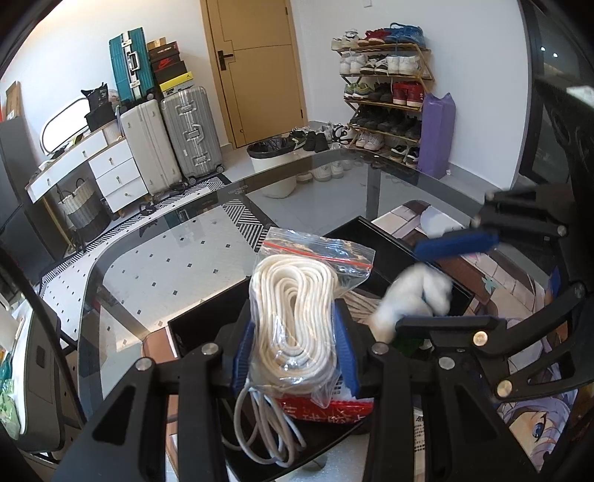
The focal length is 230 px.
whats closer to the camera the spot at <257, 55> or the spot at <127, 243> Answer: the spot at <127, 243>
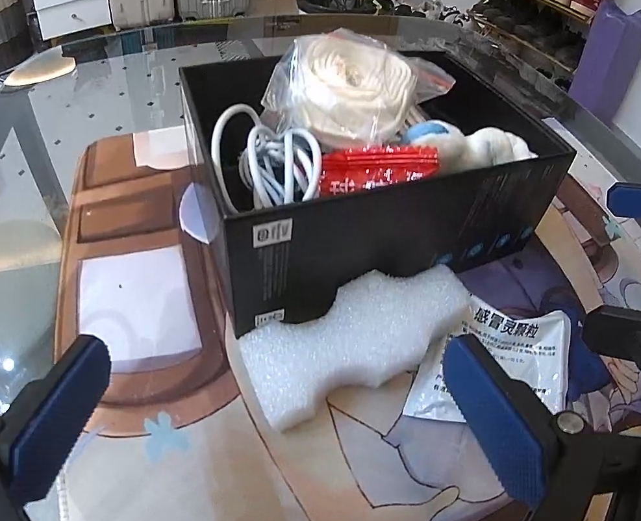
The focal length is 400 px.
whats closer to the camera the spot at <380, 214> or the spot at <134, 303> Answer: the spot at <380, 214>
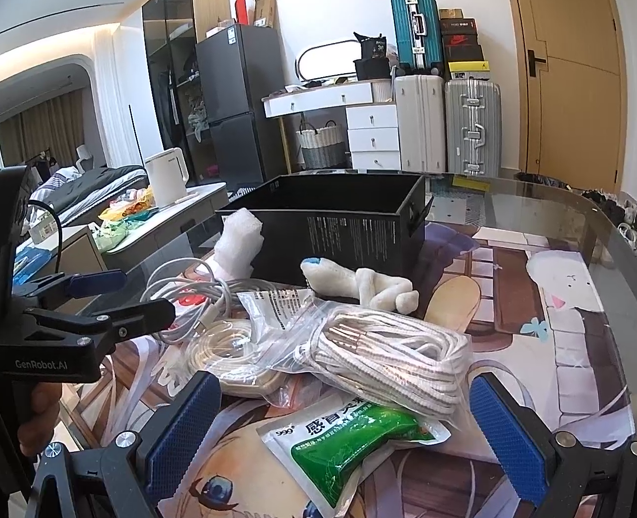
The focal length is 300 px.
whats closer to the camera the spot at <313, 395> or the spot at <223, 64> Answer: the spot at <313, 395>
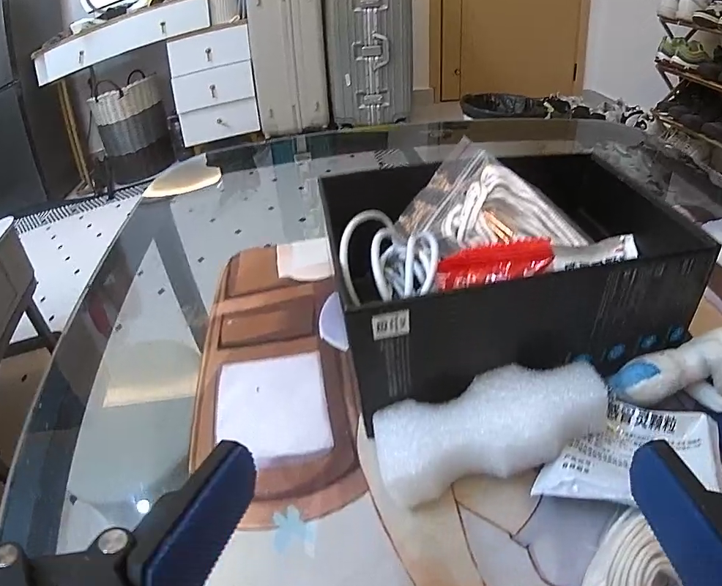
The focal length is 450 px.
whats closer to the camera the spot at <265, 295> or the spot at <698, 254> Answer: the spot at <698, 254>
